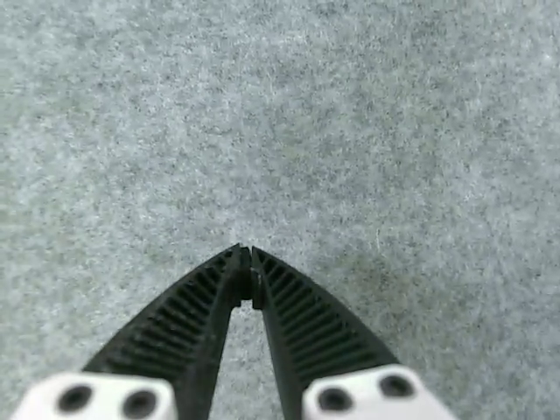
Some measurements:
Q1. Camera-to-point (29, 378) range?
1: 0.22 m
2: 0.11 m
3: 0.15 m
A1. 3

Q2. Tell me how far it is between point (29, 378) and point (367, 255).
1: 0.08 m
2: 0.14 m
3: 0.26 m
4: 0.04 m
A2. 2

Q3. Say the depth of point (205, 140).
1: 0.05 m
2: 0.16 m
3: 0.03 m
4: 0.09 m
A3. 2

Q4. Guess how far point (451, 143) is from the lens.
1: 0.11 m
2: 0.16 m
3: 0.07 m
4: 0.25 m
A4. 2

